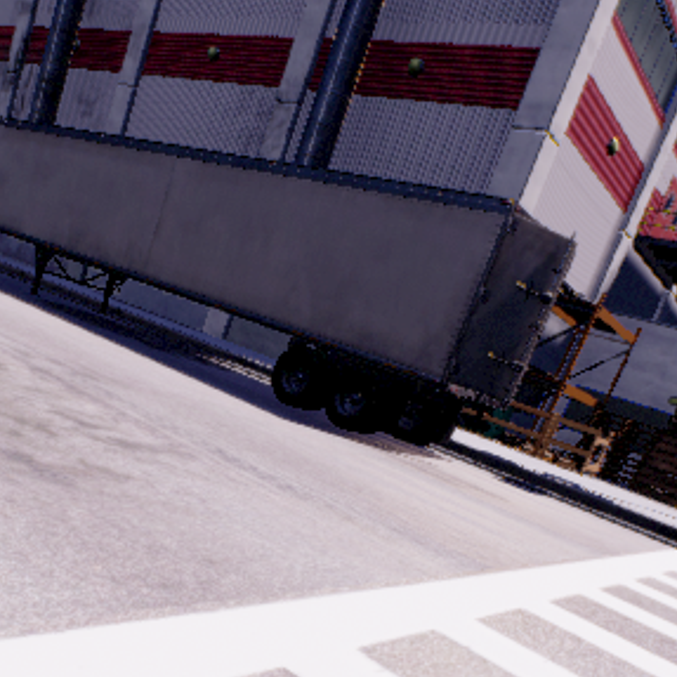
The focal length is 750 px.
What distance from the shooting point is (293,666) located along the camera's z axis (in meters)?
2.84

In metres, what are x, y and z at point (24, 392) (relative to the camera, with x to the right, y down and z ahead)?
(-2.75, 0.47, 6.36)

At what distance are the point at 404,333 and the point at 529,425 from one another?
15.7 metres

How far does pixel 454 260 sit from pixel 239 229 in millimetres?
4639

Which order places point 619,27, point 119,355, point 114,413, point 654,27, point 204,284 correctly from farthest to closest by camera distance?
1. point 654,27
2. point 619,27
3. point 204,284
4. point 119,355
5. point 114,413

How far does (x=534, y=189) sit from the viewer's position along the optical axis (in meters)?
21.0

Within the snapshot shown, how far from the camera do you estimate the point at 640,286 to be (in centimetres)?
3125

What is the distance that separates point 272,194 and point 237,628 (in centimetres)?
1236

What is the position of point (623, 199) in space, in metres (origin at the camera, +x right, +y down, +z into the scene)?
(8.81, -4.03, 26.82)

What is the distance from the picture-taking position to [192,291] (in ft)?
50.8

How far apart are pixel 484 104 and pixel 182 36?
12431mm

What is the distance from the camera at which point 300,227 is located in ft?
46.6

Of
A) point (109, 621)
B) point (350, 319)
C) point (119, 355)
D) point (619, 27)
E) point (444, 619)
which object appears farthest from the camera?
point (619, 27)

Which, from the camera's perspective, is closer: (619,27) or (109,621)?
(109,621)

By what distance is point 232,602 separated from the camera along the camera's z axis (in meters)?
3.28

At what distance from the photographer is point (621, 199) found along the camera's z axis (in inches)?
1050

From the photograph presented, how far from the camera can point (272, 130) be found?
1001 inches

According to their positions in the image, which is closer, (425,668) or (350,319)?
(425,668)

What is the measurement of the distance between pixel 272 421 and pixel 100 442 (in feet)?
16.7

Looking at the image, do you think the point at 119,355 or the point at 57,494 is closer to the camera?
the point at 57,494

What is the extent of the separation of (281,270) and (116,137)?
6.29 meters

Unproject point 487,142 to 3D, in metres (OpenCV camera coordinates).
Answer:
(3.64, -4.75, 21.62)

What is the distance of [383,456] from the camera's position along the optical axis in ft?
36.0
